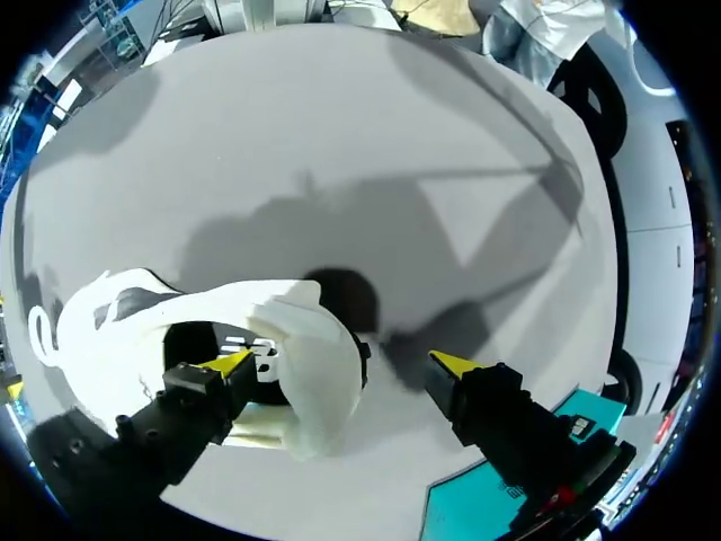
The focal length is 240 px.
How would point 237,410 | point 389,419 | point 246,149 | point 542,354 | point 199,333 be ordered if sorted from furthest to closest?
point 542,354 > point 389,419 > point 246,149 > point 199,333 > point 237,410

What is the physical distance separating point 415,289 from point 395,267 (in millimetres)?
25

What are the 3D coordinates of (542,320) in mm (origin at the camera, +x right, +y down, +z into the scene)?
(244, 65, 231)

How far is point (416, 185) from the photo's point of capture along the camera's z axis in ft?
0.642

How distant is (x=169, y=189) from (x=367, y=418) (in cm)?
27.0

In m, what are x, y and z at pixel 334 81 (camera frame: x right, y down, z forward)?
(-0.019, -0.186, 0.181)

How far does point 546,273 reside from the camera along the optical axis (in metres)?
0.233

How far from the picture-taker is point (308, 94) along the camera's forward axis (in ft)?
0.580

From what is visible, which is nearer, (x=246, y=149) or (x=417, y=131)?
(x=246, y=149)

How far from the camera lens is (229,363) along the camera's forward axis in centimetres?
7.7

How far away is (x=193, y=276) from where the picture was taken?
16.0 cm

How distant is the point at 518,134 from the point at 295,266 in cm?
33.2

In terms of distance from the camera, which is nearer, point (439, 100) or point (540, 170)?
point (439, 100)

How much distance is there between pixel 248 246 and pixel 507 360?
288mm

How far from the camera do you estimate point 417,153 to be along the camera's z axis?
0.645ft

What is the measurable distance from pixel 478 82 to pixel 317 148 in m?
0.261

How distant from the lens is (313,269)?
179 mm

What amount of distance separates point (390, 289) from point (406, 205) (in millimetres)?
71

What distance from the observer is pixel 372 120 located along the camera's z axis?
188 millimetres

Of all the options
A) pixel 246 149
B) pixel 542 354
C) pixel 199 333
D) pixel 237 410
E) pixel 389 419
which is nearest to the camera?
pixel 237 410

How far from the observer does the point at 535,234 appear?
0.749 ft

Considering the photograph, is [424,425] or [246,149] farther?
[424,425]

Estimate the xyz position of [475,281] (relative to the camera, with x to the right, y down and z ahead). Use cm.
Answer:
(11.8, 1.1, 20.7)
